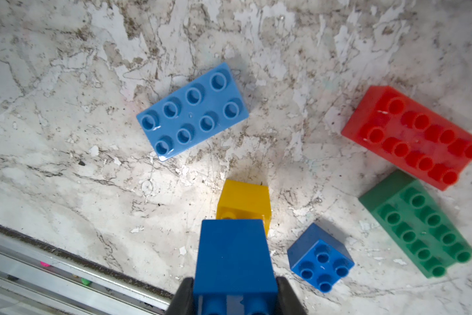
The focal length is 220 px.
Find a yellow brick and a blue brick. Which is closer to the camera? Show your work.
Yellow brick: at (244, 199), depth ≈ 14.2 cm
Blue brick: at (234, 254), depth ≈ 9.4 cm
Depths: 9.4 < 14.2
Closer to the camera: blue brick
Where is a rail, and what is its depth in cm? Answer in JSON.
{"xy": [14, 260], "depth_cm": 20.7}
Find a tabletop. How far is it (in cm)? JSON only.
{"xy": [48, 72], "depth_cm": 15.5}
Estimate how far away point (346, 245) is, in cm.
16.9
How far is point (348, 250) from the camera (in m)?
0.171
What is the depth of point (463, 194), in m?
0.149
